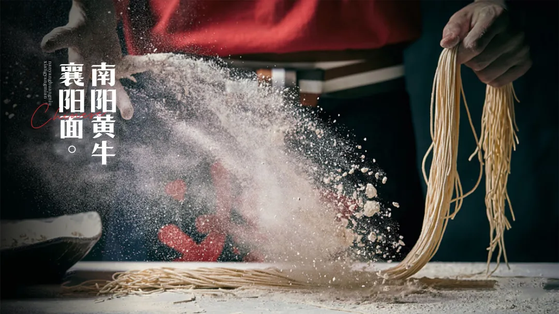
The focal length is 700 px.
Q: Guess how far the bundle of hanging noodle is from the lens.
A: It's 94.1 cm away.
